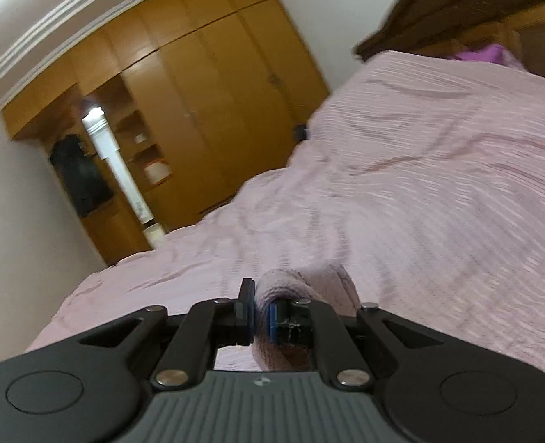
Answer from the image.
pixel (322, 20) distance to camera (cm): 229.5
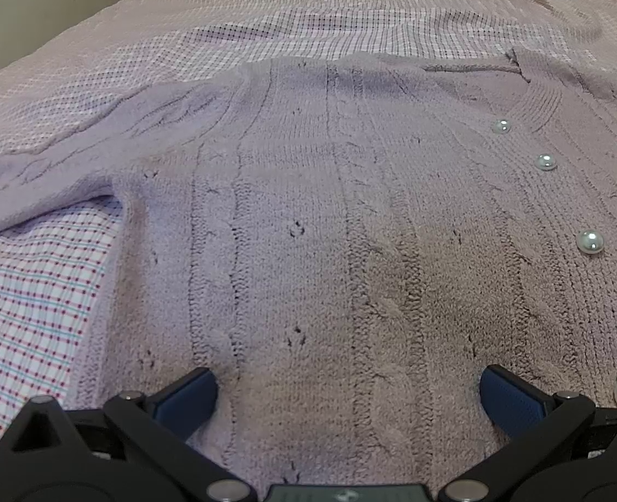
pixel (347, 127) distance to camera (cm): 25.1
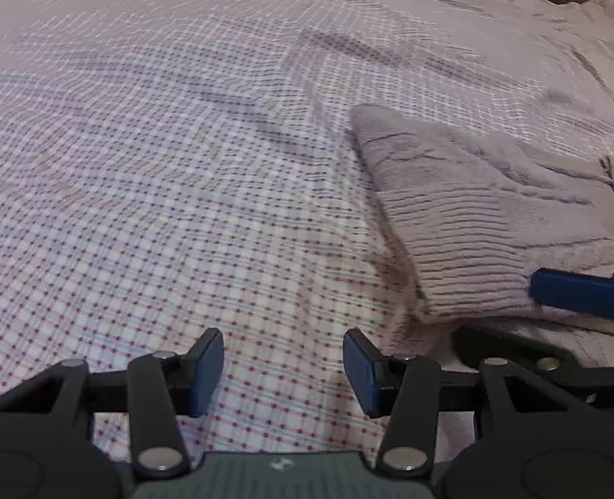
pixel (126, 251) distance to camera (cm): 19.9
